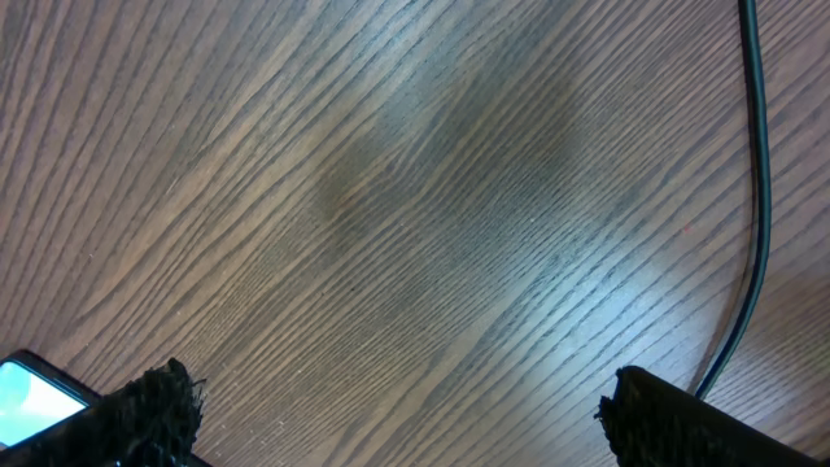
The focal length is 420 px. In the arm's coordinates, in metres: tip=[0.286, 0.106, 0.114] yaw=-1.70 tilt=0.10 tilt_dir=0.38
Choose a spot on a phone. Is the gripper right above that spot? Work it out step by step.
Phone: at (44, 396)
Spot straight below the gripper: (425, 219)
Gap right in the picture ~ -0.231 m
Gap up in the picture ~ -0.117 m
Picture right, in the arm's axes = (cos(yaw), sin(yaw)) = (cos(-1.70), sin(-1.70)) = (-0.129, -0.992)
Picture up, in the arm's axes = (-sin(yaw), cos(yaw)) = (0.992, -0.129)
Move = gap right * picture right + gap up * picture up = -0.231 * (-0.129, -0.992) + (-0.117) * (0.992, -0.129) = (-0.086, 0.244) m
New position = tip + move = (0.286, 0.106) + (-0.086, 0.244) = (0.200, 0.350) m
Length of the move = sqrt((-0.086)**2 + 0.244**2) = 0.259 m
Lined up (within 0.02 m)? 0.259 >= 0.02, so no
